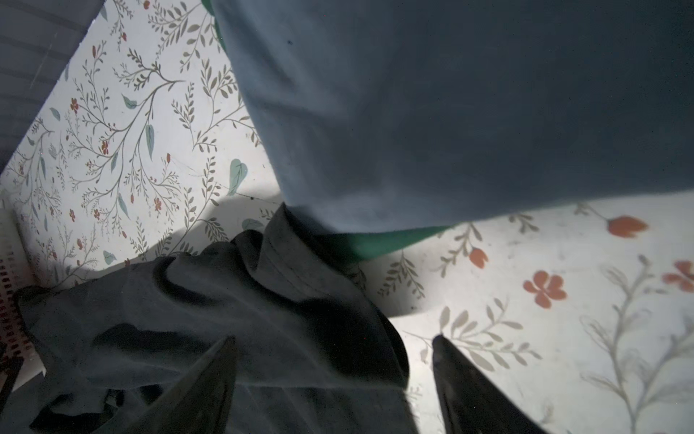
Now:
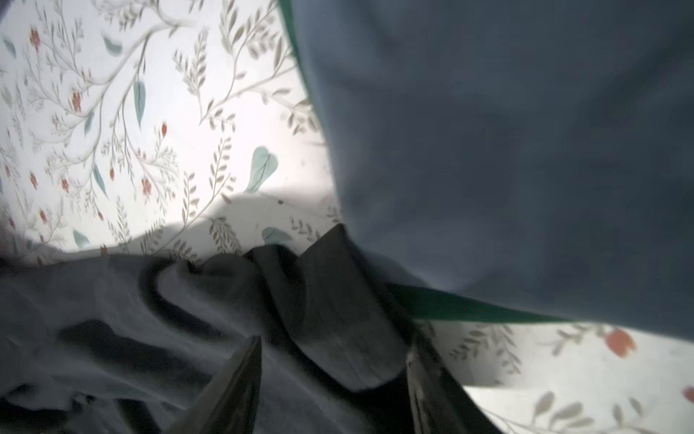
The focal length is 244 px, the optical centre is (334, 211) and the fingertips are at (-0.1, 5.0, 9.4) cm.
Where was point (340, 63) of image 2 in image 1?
[261, 94]
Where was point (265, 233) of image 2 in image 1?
[244, 224]
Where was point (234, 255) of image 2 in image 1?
[220, 242]
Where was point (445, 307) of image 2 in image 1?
[358, 249]
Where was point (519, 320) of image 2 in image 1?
[410, 242]
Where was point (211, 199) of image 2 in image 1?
[204, 205]
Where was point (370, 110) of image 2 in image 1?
[282, 119]
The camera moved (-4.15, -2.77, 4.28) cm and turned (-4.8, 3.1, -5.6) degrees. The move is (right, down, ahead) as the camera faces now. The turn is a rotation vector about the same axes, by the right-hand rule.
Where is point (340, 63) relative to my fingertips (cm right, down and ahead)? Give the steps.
Match in image 1: (261, 94)
Lens distortion: small
Corrected for the turn = (261, 94) rotated by (4.8, -3.1, 5.6) degrees = (256, 58)
Disparity in x = 256 - 340 = -84 px
Pixels from centre = 256 - 334 = -78 px
Depth = (focal length * move right - pixels from centre * move ahead) / disparity = (244 * (-4.15) - (-78) * 4.28) / (-84) = (-1012.6 - (-333.84)) / (-84) = -678.76 / (-84) = 8.1 cm
Right of the camera ~ 0.2 cm
Down from the camera ~ -4.6 cm
Offset = (right, down, depth) - fingertips = (0.2, -4.6, 8.1) - (-0.1, 5.0, 9.4) = (0.3, -9.6, -1.3) cm
Between the fingers? no
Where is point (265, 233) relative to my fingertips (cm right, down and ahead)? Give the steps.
Match in image 1: (244, 224)
Lens distortion: small
Corrected for the turn = (244, 224) rotated by (4.8, -3.1, 5.6) degrees = (229, 194)
Disparity in y = 194 - 233 = -39 px
Pixels from centre = 194 - 211 = -17 px
Depth = (focal length * move down - pixels from centre * move ahead) / disparity = (244 * (-2.77) - (-17) * 4.28) / (-39) = (-675.88 - (-72.76)) / (-39) = -603.12 / (-39) = 15.5 cm
Right of the camera = (x - centre x) * depth / focal length = (265 - 334) * 15.5 / 244 = -4.4 cm
Down from the camera = (y - centre y) * depth / focal length = (233 - 211) * 15.5 / 244 = 1.4 cm
Offset = (right, down, depth) - fingertips = (-4.4, 1.4, 15.5) - (-0.1, 5.0, 9.4) = (-4.3, -3.6, 6.1) cm
Between the fingers? no
